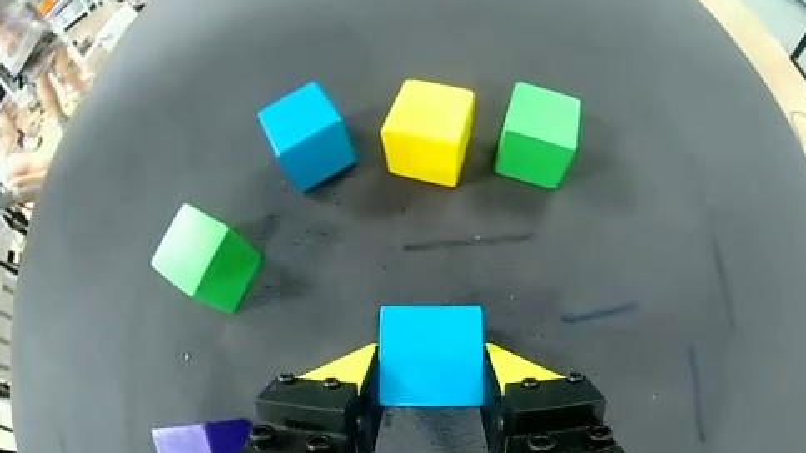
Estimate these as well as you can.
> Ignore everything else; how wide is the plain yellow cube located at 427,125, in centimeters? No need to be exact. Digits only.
3
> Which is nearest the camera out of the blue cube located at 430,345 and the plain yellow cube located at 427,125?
blue cube
